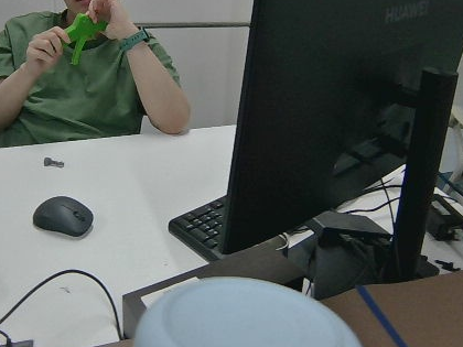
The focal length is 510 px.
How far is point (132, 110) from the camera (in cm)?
130.5
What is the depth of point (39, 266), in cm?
77.3
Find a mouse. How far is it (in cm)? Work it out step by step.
Position in the image: (61, 214)
Edges: (37, 208), (91, 222)
Size in the image = √((91 − 37)² + (222 − 208)²) = 56 px
Actual size ≈ 9.7 cm
Distance from the camera = focal length × actual size / size in the image = 510 × 9.7 / 56 = 88.3 cm
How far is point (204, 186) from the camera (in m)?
0.997
